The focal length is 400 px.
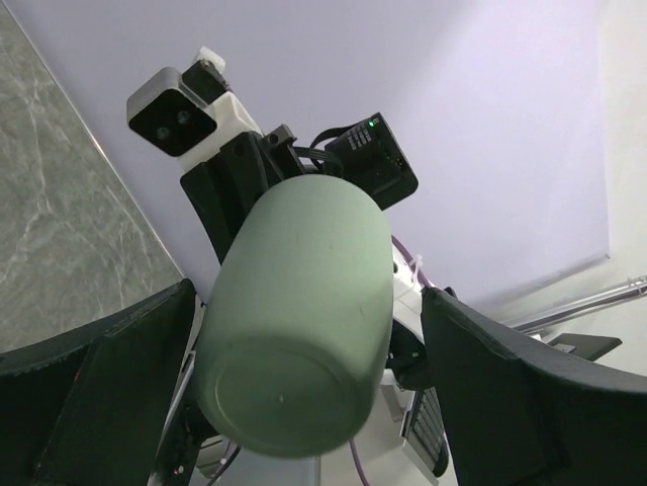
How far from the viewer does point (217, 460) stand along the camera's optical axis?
66.6cm

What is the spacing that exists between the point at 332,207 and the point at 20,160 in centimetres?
54.1

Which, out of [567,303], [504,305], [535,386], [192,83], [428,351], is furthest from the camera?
[504,305]

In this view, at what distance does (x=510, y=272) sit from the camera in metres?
0.895

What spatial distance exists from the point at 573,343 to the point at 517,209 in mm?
322

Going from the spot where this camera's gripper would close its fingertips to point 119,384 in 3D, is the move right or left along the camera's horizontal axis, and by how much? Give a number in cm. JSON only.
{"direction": "left", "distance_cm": 4.3}

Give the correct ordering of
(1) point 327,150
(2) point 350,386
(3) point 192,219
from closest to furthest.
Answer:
(2) point 350,386, (1) point 327,150, (3) point 192,219

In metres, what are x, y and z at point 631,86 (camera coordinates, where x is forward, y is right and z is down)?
(0.727, 0.574, -0.295)

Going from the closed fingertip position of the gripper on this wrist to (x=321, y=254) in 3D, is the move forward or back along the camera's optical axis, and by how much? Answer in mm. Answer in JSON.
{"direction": "back", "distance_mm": 24}

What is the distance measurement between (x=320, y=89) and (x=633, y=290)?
76.3 cm

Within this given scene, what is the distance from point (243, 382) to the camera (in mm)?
109

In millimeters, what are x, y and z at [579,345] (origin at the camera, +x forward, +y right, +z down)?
(809, 533, 207)

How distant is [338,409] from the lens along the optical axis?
0.362 ft

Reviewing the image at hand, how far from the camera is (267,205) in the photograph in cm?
15.4

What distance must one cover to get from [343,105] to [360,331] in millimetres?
663

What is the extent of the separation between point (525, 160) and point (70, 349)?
0.852m

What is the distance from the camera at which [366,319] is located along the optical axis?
0.384 ft

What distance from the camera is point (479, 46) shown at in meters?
0.679

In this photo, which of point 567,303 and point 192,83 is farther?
point 567,303

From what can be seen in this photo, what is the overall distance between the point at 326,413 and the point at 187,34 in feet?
2.341

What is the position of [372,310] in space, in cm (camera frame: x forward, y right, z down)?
(12.1, 1.5, 2.0)

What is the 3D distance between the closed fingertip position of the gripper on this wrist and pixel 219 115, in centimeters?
15.9

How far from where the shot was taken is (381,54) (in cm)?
68.0

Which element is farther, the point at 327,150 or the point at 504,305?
the point at 504,305

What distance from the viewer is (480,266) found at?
2.900ft

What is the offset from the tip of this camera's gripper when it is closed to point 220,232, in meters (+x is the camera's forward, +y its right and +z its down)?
(0.078, -0.052, -0.025)
